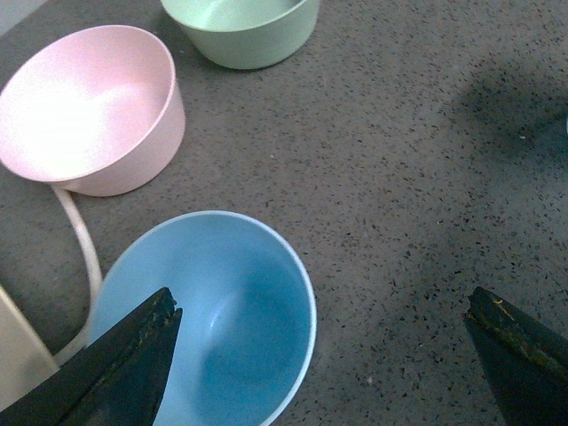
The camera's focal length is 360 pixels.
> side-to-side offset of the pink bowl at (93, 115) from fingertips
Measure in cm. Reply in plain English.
Best guess: 15.5 centimetres to the left.
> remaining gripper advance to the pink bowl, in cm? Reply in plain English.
19.3 centimetres.
